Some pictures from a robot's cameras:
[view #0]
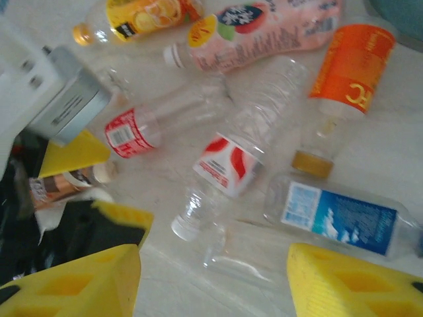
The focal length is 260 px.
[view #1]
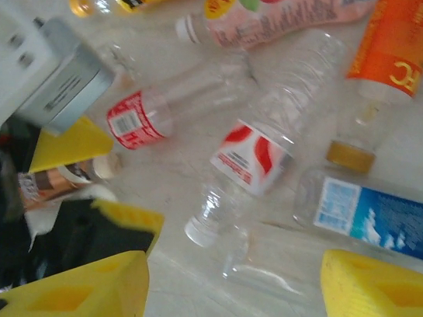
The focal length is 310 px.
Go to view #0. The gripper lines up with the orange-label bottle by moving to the right.
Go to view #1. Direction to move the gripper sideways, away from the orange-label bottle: left.
